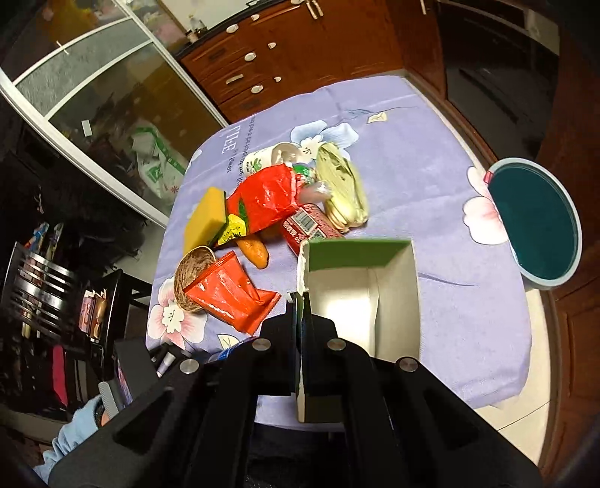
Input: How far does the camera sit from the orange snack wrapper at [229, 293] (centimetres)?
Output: about 27.0 cm
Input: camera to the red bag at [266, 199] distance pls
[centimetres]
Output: about 26.3 cm
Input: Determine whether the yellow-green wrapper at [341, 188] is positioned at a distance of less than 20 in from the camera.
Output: yes
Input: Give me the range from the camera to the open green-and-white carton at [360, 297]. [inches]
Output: about 6.6 in
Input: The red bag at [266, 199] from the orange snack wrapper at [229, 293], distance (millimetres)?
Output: about 122 mm
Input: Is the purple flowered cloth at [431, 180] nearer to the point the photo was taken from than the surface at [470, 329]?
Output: no
